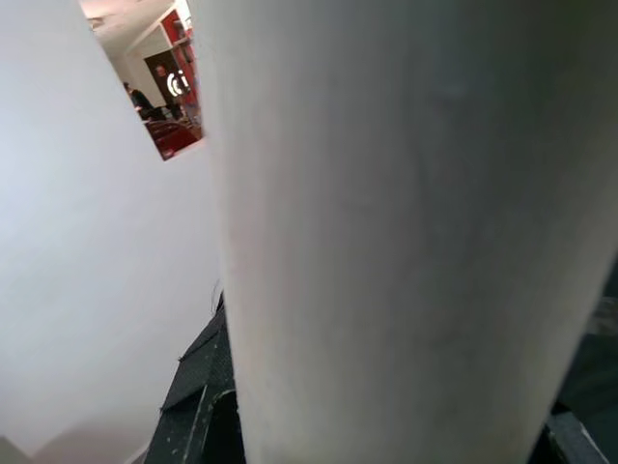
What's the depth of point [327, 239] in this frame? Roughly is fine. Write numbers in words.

five centimetres

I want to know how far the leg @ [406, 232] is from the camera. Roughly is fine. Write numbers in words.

five centimetres

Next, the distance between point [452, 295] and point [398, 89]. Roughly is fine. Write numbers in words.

three centimetres

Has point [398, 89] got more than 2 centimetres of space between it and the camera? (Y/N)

Y

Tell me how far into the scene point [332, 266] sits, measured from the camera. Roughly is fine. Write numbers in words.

five centimetres

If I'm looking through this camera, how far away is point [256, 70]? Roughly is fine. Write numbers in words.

five centimetres

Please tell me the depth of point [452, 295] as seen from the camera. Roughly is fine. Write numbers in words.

five centimetres

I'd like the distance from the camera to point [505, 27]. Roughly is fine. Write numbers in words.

four centimetres

